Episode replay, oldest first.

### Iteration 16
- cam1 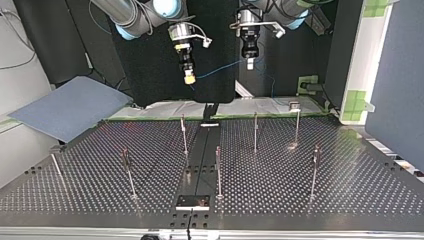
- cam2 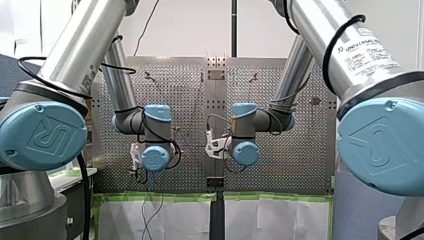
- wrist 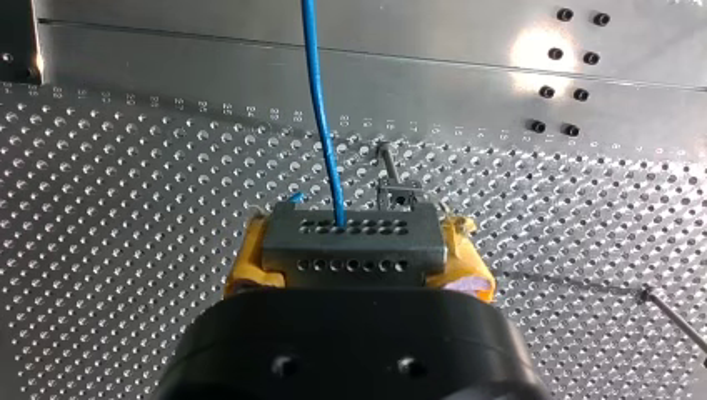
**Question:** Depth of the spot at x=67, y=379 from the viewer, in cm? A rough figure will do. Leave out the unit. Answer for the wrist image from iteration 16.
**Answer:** 53

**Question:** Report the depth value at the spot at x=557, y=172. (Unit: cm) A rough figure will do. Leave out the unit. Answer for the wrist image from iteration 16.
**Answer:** 47


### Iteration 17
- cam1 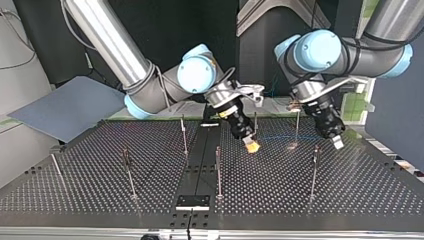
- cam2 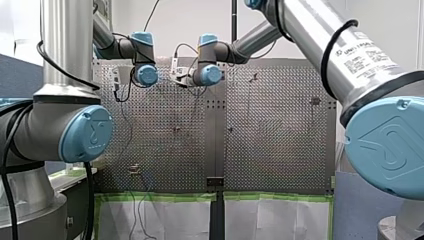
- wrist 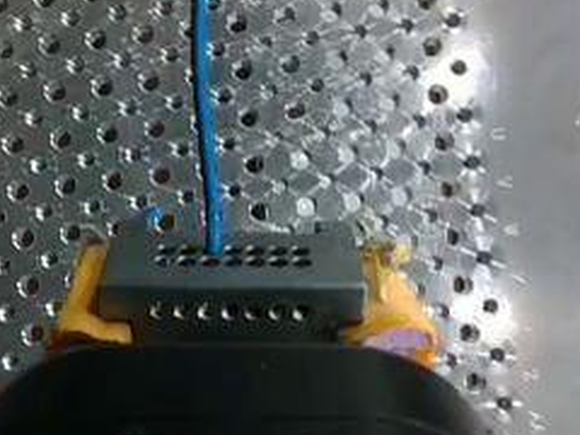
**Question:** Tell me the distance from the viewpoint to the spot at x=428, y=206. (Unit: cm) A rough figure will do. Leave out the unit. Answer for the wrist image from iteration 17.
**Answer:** 32

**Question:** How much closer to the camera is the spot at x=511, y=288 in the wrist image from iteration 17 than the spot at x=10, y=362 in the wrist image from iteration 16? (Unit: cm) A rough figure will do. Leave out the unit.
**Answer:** 20

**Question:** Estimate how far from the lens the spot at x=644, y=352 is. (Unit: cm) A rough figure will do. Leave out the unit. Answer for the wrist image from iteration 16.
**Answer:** 54

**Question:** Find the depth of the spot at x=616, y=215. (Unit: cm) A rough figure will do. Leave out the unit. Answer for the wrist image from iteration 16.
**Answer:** 49

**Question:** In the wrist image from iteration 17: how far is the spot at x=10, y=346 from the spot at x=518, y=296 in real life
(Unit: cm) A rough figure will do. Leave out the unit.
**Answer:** 22

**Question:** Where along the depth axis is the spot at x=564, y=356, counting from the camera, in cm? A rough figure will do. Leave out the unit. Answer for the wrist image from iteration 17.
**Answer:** 32

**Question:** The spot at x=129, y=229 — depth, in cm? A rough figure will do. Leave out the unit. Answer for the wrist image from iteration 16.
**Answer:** 45

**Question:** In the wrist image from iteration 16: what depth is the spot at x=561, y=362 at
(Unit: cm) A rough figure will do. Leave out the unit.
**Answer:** 55

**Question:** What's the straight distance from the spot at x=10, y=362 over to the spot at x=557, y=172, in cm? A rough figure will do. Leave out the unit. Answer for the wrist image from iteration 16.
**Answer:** 58

